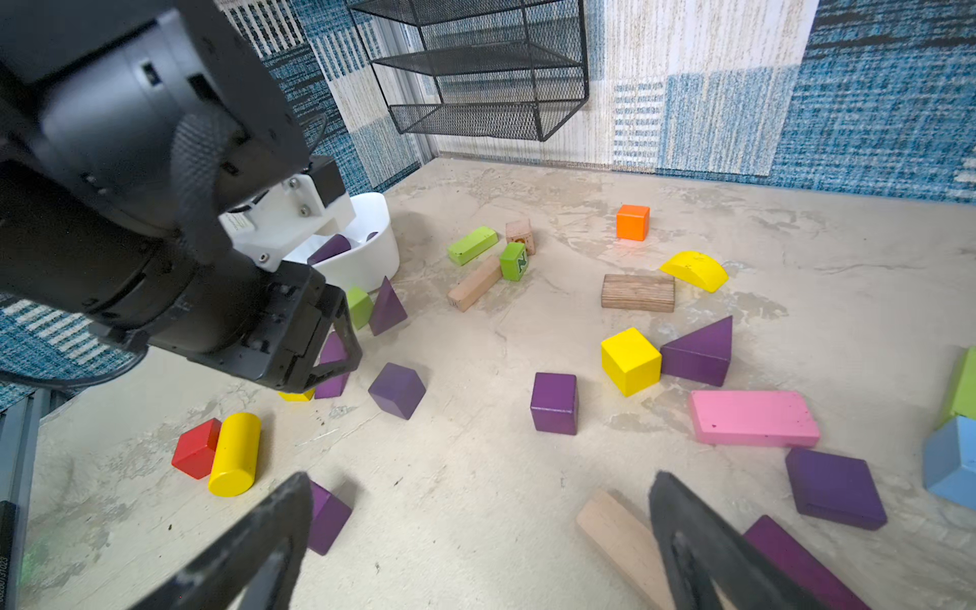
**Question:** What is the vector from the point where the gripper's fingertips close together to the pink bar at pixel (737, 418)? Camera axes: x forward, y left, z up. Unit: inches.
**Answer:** [4.7, -6.2, -0.7]

